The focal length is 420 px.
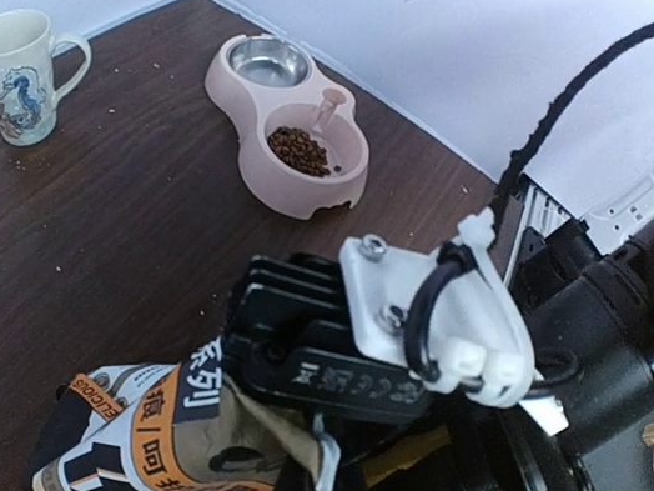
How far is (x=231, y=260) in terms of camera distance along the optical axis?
42.0 cm

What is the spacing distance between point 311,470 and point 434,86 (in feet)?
2.23

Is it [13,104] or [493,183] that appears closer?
[13,104]

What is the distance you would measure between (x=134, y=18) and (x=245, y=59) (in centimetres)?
24.0

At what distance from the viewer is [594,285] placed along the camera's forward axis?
120 millimetres

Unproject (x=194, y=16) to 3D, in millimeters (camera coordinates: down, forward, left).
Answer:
(-393, 623, 227)

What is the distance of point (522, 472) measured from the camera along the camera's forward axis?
96 mm

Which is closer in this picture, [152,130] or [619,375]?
[619,375]

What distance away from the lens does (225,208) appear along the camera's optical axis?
1.477 ft

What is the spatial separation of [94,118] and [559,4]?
2.115 ft

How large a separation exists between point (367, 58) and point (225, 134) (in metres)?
0.32

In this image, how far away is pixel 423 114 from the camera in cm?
69.9

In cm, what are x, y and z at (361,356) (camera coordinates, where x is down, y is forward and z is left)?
(2.2, 8.2, -0.7)

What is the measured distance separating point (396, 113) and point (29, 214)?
539 mm

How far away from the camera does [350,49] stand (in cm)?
68.1

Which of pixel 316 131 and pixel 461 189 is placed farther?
pixel 461 189

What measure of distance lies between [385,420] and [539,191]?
70.2cm

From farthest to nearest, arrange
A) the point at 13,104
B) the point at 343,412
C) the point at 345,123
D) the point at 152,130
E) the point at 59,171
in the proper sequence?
1. the point at 345,123
2. the point at 152,130
3. the point at 59,171
4. the point at 13,104
5. the point at 343,412

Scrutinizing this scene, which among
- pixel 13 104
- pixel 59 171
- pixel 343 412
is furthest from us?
pixel 59 171

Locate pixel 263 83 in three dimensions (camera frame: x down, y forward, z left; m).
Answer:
(-0.222, 0.542, 0.086)

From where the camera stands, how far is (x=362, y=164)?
0.48 meters

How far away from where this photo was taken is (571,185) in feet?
2.10

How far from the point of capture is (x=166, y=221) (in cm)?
41.8
